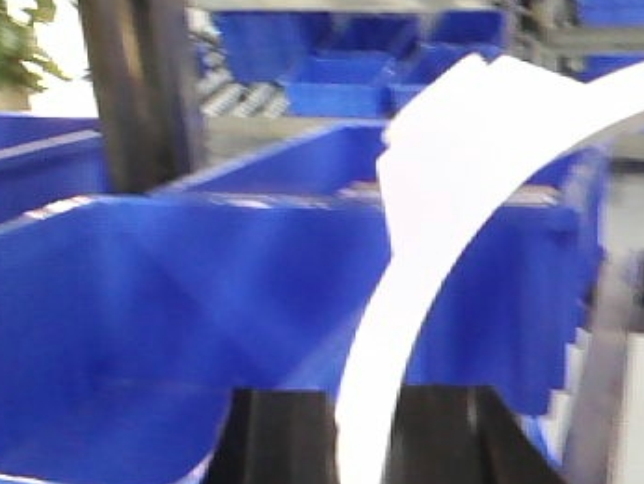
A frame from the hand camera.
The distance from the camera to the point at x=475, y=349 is 67.8 cm.
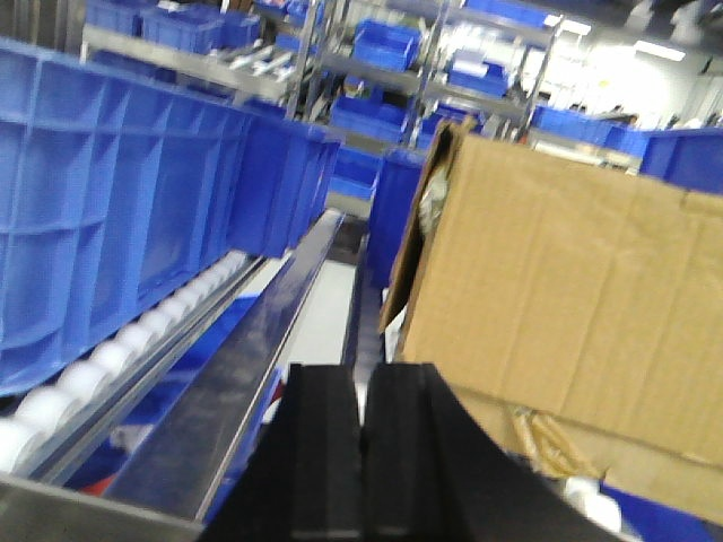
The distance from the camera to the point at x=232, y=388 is 30.6 cm.
